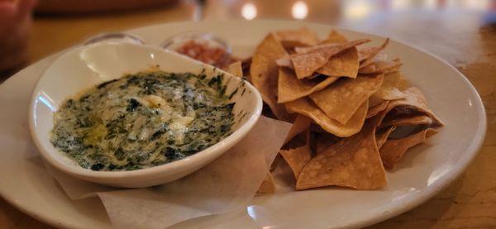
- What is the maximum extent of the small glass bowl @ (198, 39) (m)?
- 0.063 metres
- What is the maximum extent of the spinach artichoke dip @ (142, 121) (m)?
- 0.126 metres
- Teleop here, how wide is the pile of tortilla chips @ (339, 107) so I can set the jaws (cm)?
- 13.7 centimetres
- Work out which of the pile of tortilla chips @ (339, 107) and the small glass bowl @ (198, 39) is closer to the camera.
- the pile of tortilla chips
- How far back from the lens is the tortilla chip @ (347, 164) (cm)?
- 49.5 centimetres
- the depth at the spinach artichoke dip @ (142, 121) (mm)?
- 486 millimetres
